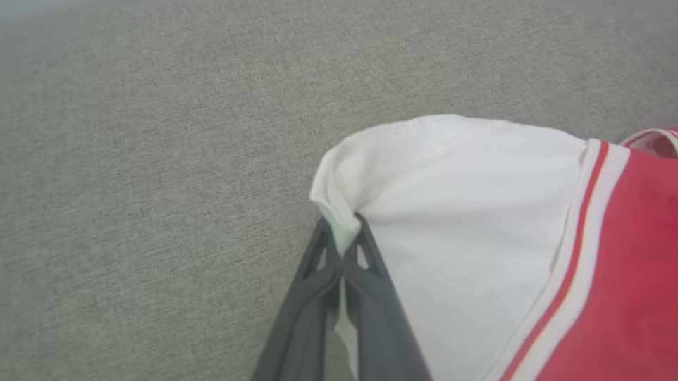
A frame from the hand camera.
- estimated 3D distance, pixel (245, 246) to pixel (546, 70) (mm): 218
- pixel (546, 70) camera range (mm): 221
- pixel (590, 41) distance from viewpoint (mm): 236
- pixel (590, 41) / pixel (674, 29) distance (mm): 86
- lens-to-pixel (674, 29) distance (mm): 249
